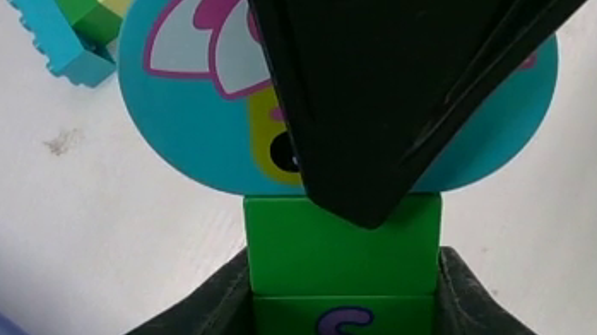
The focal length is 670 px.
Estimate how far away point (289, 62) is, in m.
0.084
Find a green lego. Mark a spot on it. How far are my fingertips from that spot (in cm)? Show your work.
Where the fingertips would meet: at (341, 264), depth: about 14.9 cm
Green lego: at (307, 253), depth: about 11.5 cm
Forward = object depth - fingertip depth = 11.5 - 14.9 = -3.4 cm
Right of the fingertips: about -0.5 cm
Down from the fingertips: about -0.6 cm
Total distance = sqrt(forward^2 + right^2 + down^2) = sqrt((-3.4)^2 + (-0.5)^2 + (-0.6)^2) = 3.5 cm
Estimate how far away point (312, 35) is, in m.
0.082
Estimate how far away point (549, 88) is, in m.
0.096
